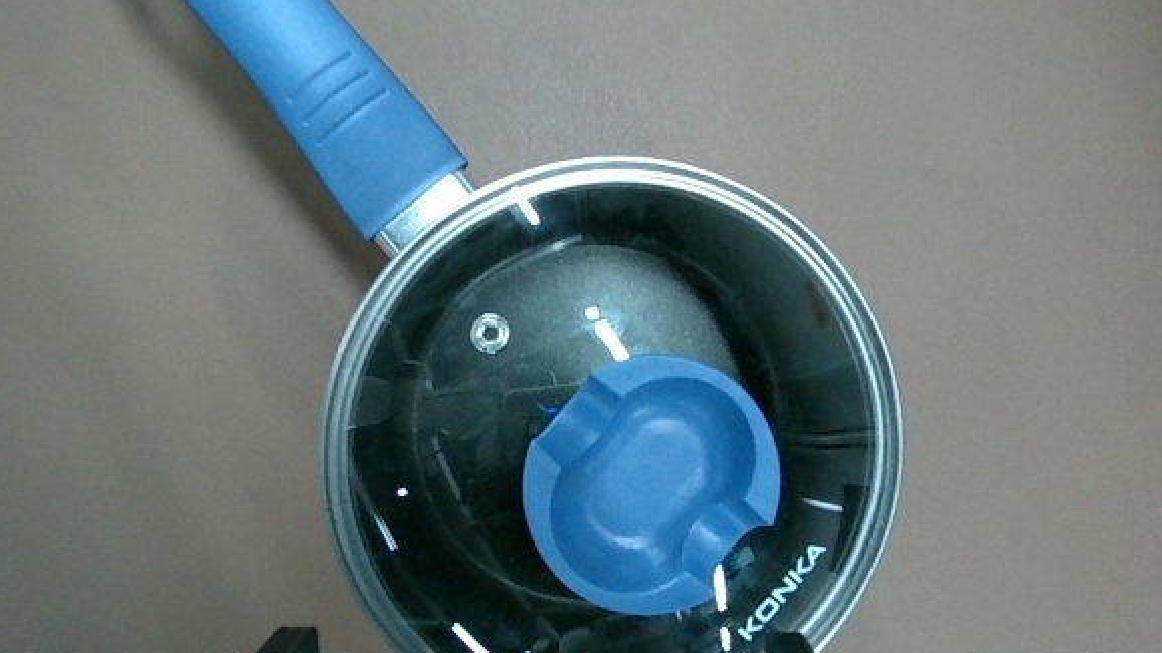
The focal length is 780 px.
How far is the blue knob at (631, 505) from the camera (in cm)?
17.7
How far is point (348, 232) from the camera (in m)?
0.296
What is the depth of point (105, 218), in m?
0.286
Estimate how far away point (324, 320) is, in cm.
29.6
